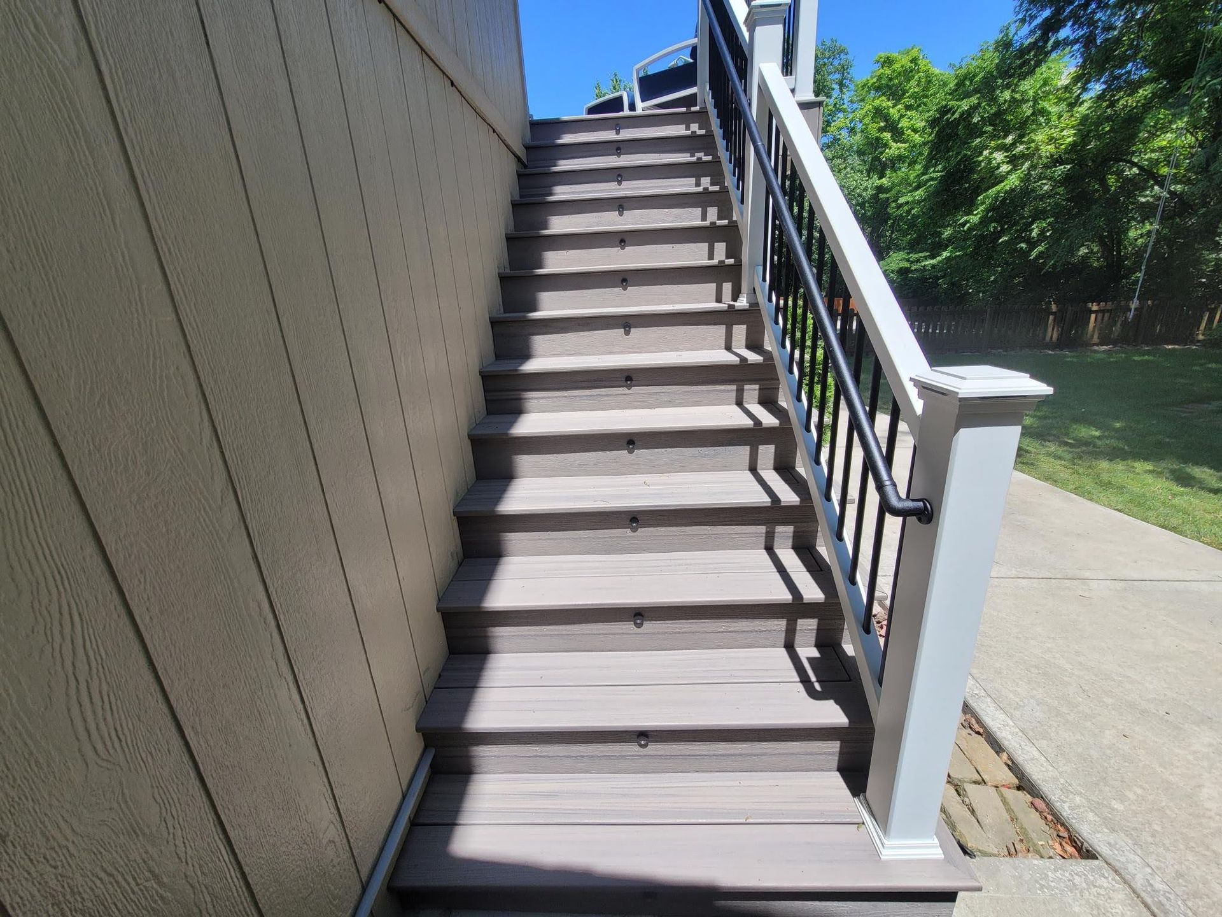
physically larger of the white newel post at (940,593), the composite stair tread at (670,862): The composite stair tread
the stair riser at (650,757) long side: 95.0 cm
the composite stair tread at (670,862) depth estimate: 119.7 cm
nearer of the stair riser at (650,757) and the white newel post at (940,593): The white newel post
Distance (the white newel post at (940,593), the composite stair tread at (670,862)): 72.9 cm
